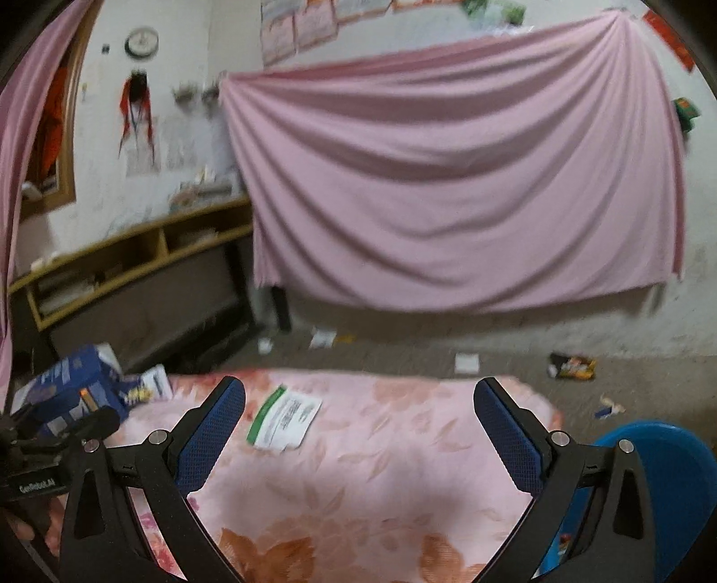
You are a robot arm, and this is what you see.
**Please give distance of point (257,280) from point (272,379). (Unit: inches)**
The distance is about 38.4 in.

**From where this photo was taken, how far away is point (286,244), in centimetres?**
Looks like 109.4 cm.

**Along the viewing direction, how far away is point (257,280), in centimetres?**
119.6 cm.

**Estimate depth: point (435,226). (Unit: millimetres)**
890 mm from the camera.

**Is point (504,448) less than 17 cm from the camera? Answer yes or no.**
Yes

